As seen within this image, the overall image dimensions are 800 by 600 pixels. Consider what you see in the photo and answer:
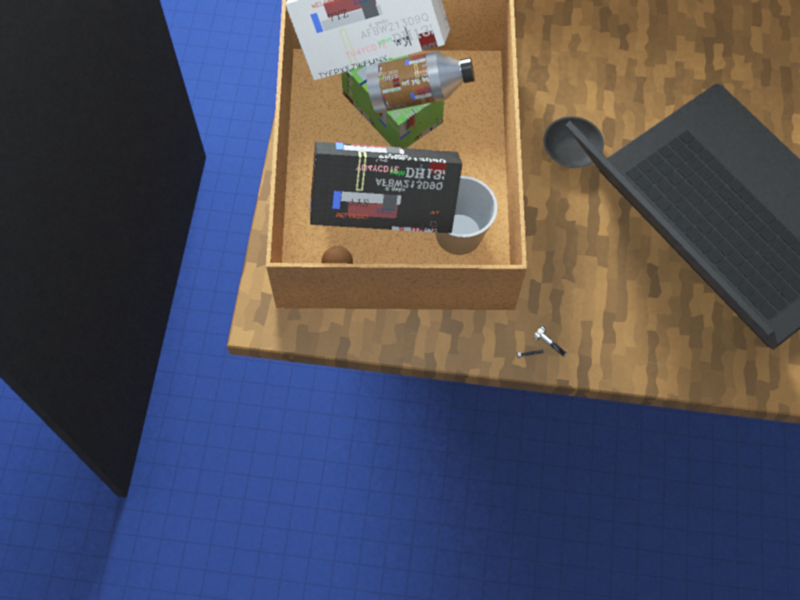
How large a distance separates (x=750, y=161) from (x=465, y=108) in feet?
1.268

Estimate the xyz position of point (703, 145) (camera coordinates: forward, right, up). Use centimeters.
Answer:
(141.5, 40.6, 20.7)

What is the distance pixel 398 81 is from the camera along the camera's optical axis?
1.300 meters

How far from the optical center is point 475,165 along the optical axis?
4.623ft

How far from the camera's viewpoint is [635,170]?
1.397 m

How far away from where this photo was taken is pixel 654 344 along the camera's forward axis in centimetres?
131.0

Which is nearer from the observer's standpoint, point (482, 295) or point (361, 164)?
point (361, 164)

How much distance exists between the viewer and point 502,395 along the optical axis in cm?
225.9

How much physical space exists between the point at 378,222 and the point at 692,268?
416 millimetres

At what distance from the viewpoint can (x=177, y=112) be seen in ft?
7.207

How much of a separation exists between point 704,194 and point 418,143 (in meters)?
0.383

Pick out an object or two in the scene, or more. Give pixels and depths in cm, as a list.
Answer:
- bolt (549, 341): 129.6 cm
- bottle (416, 80): 129.6 cm

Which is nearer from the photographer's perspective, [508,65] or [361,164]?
[361,164]

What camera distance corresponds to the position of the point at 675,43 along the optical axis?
1.498m

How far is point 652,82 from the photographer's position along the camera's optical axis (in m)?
1.470

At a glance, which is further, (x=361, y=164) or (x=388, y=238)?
(x=388, y=238)

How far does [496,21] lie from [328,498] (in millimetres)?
1110

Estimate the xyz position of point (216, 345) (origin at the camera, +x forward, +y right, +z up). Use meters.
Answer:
(2.299, -0.399, -0.099)
